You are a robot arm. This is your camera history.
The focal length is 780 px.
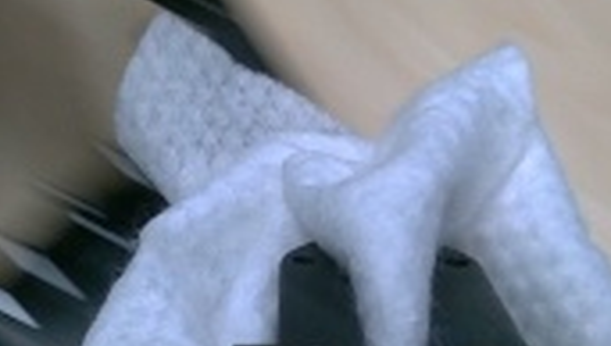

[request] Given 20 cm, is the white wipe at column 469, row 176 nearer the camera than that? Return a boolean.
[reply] true
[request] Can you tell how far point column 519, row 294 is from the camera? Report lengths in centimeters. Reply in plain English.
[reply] 9.9 cm or so.
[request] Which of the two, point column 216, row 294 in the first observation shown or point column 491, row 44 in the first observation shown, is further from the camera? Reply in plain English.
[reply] Point column 491, row 44 in the first observation shown, it's more distant.
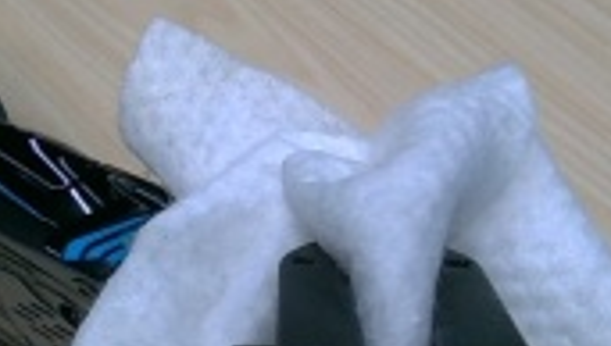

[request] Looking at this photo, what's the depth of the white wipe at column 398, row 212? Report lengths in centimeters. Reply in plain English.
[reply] Approximately 9.1 cm.
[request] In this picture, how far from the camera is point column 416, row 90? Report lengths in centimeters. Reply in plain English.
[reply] It's 25.4 cm away.
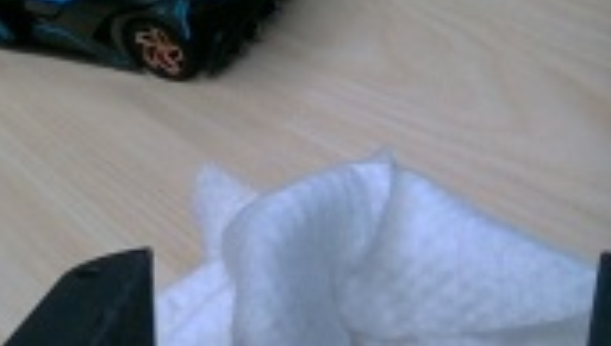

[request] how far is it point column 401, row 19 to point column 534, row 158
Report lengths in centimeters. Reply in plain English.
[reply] I get 7.1 cm.
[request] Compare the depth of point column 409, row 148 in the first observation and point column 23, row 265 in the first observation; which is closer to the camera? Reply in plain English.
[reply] Point column 409, row 148 in the first observation, it seems.
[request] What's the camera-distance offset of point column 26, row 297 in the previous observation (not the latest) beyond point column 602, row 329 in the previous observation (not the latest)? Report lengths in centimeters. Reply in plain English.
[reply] Just about 5.5 cm.
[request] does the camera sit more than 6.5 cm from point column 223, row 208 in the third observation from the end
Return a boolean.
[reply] true
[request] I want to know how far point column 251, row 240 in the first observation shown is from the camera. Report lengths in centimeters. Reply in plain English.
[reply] 9.8 cm, roughly.
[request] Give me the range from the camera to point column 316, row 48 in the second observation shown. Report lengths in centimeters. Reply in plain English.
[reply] It's roughly 26.5 cm from the lens.
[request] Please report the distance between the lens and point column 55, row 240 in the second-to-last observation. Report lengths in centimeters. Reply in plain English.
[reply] The camera is 14.0 cm from point column 55, row 240 in the second-to-last observation.
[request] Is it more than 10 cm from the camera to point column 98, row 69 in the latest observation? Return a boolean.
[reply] true
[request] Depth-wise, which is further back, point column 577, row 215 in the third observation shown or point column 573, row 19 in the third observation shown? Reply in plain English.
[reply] It's point column 573, row 19 in the third observation shown.
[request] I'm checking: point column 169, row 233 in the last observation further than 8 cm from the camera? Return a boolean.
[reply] true
